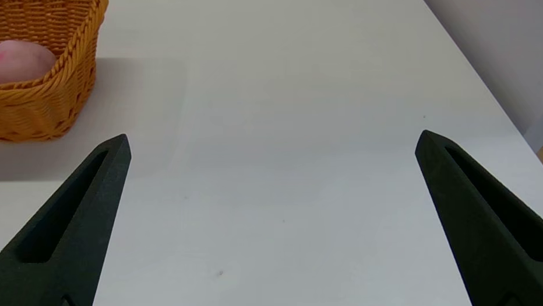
pixel x=440, y=68 further from lens than pixel x=490, y=163
Reply YES or NO.
YES
Now determine: pixel x=493, y=163 or pixel x=505, y=88, which is farther from the camera?
Pixel x=505, y=88 is more distant.
Distance of pixel x=32, y=159 from the lens in inches?
12.5 inches or so.
What is the distance between the camera and pixel x=164, y=140 in inches?
It's roughly 13.5 inches from the lens.
